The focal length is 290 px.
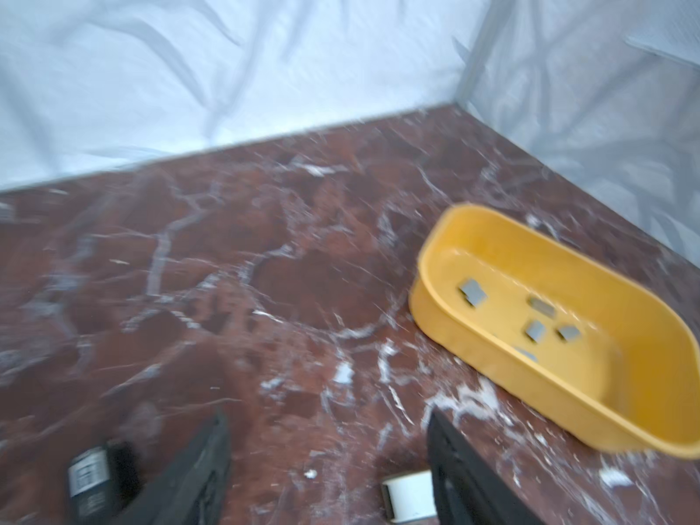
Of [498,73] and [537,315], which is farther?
[498,73]

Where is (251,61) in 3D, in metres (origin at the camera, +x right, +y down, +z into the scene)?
(-0.150, -0.282, 0.431)

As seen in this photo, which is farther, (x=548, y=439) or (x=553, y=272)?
(x=553, y=272)

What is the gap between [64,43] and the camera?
30.2 cm

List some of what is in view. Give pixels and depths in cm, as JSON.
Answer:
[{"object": "cream stapler", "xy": [409, 495], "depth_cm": 21.2}, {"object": "yellow tray", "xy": [463, 209], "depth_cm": 34.6}]

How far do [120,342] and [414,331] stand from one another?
28.0 centimetres

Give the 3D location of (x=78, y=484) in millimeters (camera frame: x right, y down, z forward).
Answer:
(-161, 123, 162)

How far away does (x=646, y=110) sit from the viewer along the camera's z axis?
530 mm

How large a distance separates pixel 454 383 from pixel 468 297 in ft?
0.31

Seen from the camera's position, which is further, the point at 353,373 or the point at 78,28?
the point at 78,28

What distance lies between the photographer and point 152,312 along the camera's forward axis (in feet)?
0.88

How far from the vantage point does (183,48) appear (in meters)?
0.37

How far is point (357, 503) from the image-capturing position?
21.9 centimetres

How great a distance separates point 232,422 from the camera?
0.23 metres

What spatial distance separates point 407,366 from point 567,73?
24.95 inches

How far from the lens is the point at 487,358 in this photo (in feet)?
0.89

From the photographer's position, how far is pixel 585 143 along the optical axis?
0.61 meters

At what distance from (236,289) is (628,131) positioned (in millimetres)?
697
